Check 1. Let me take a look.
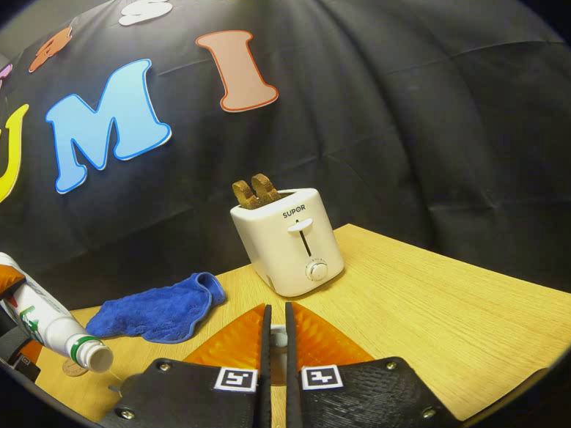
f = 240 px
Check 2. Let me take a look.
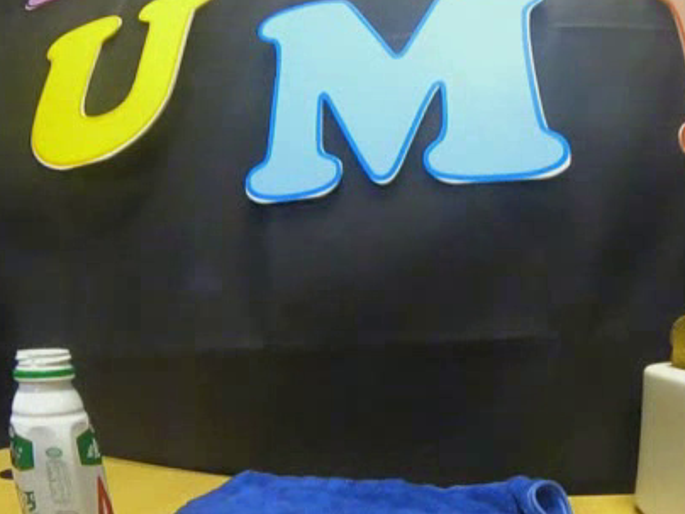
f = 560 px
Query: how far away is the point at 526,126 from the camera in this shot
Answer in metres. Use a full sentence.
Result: In this image, the depth of the point at 526,126 is roughly 0.535 meters.
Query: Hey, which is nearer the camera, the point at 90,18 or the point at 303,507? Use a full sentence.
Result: Weighing the point at 90,18 against the point at 303,507 for camera distance, the nearer is the point at 303,507.
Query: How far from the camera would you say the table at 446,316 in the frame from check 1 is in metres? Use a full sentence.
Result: The table at 446,316 in the frame from check 1 lies at roughly 0.170 meters from the camera.
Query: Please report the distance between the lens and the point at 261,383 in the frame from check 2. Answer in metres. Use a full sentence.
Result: The distance from the camera to the point at 261,383 in the frame from check 2 comes out to 0.567 meters.
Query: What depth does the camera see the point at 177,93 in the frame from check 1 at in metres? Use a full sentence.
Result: The point at 177,93 in the frame from check 1 has a depth from the camera of 0.461 meters.
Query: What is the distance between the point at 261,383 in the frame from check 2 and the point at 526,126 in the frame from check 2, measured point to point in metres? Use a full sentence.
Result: The point at 261,383 in the frame from check 2 and the point at 526,126 in the frame from check 2 are 0.422 meters apart.
